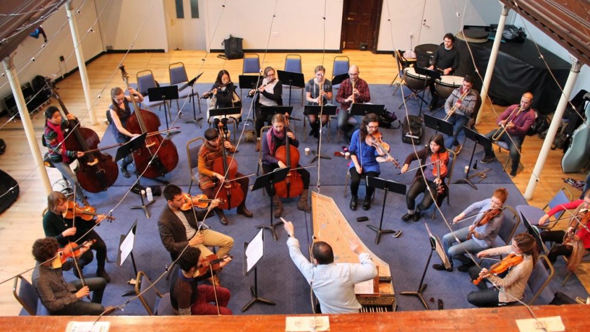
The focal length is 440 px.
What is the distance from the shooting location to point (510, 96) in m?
8.13

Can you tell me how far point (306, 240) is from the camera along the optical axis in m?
5.07

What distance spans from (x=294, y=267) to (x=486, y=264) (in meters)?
1.99

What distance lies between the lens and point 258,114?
22.7 feet

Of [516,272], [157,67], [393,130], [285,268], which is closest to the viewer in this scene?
[516,272]

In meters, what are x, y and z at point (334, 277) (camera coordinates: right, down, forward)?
(0.30, 0.84, 3.32)

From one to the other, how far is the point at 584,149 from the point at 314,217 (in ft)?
14.1

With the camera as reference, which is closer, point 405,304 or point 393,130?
point 405,304

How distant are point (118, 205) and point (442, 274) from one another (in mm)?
3943

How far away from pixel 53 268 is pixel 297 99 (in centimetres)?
561

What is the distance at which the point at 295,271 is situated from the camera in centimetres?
467

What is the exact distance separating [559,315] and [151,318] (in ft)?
7.75

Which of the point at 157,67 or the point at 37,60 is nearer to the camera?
the point at 37,60

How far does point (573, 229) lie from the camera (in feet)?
15.0

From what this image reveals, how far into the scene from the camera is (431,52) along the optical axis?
9000mm

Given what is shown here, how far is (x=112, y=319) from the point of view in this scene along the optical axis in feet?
8.29

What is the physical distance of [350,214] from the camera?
18.2ft

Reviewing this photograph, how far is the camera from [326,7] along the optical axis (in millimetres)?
10273

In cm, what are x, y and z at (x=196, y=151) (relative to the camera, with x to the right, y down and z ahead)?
(-125, -18, 559)

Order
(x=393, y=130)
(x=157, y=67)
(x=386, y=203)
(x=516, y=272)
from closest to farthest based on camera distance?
(x=516, y=272), (x=386, y=203), (x=393, y=130), (x=157, y=67)

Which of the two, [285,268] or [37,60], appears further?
[37,60]

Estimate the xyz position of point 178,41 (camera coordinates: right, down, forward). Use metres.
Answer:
(-2.88, -3.07, 10.88)

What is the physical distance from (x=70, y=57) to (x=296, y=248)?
26.4ft
